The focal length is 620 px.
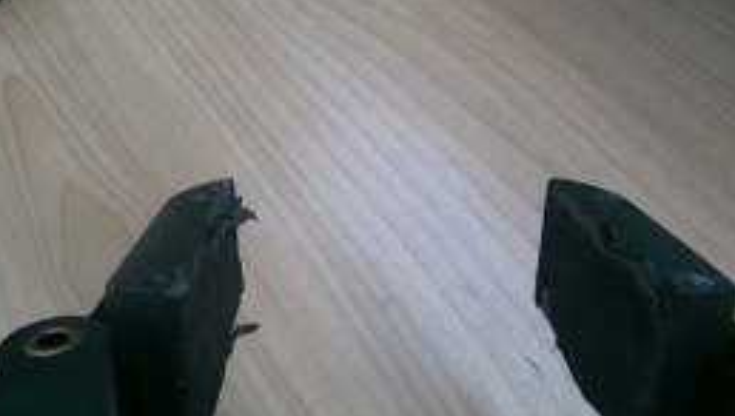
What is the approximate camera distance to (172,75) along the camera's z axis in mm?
215

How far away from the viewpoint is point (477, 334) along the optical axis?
0.542ft

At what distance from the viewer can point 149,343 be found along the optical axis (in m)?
0.070

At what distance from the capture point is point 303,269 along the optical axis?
17.8 centimetres

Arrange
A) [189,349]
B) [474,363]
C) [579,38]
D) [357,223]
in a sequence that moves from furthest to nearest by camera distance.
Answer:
[579,38]
[357,223]
[474,363]
[189,349]

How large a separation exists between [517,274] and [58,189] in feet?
0.480

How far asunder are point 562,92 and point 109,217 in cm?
14.8

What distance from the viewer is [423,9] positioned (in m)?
0.218

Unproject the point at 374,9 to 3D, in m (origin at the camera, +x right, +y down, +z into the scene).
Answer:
(0.002, -0.071, 0.221)

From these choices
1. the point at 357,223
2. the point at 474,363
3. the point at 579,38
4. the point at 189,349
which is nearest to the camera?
the point at 189,349

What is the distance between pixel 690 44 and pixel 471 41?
69 millimetres

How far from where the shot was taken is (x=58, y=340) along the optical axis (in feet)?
0.225

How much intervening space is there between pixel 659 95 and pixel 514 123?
46 millimetres

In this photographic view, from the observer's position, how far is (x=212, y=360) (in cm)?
8.1

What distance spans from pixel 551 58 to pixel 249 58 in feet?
0.336

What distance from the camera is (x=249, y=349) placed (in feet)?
0.554

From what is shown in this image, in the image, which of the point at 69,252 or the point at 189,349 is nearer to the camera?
the point at 189,349

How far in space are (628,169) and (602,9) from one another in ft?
0.205

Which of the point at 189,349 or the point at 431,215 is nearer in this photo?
the point at 189,349

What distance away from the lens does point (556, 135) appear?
19.0 cm

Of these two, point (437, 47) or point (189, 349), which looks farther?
point (437, 47)

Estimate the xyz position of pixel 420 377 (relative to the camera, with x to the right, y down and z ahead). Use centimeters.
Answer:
(1.3, 4.4, 16.1)

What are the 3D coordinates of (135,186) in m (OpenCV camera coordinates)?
(-0.075, -0.007, 0.196)
